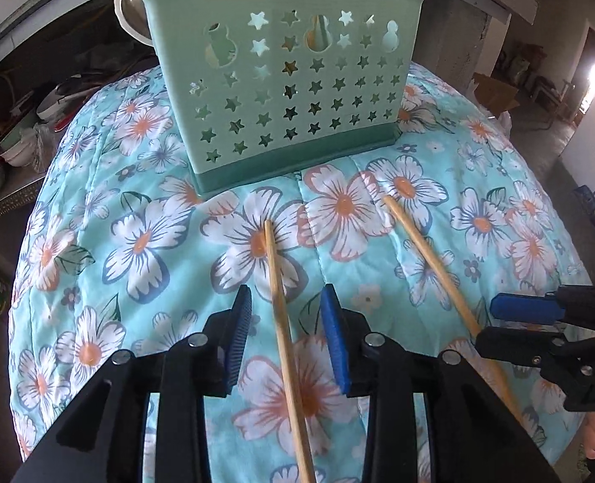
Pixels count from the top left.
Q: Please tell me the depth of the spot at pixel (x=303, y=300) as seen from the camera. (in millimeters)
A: 143mm
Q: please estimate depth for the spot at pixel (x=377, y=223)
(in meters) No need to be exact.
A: 0.17m
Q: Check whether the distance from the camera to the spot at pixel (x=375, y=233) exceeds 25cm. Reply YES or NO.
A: NO
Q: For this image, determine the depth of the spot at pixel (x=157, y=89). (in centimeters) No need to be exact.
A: 24cm
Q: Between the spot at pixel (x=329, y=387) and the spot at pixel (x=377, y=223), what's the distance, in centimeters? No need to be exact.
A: 11cm
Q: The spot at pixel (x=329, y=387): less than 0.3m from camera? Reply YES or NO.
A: YES
